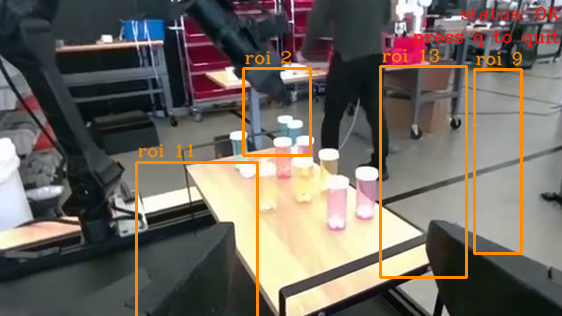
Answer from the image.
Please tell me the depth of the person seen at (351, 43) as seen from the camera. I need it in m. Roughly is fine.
2.1 meters
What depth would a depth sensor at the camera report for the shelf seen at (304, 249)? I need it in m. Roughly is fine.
0.4 meters
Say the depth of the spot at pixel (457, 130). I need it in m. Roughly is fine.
3.7 meters
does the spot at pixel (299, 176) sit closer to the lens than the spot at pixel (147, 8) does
yes
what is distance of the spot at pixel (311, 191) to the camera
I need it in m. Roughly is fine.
0.5 meters
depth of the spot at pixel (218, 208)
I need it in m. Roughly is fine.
0.5 meters
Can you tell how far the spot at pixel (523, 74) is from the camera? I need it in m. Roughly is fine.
5.7 meters
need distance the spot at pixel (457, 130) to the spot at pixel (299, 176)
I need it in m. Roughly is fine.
3.7 meters
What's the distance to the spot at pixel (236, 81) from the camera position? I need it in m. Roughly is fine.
2.6 meters
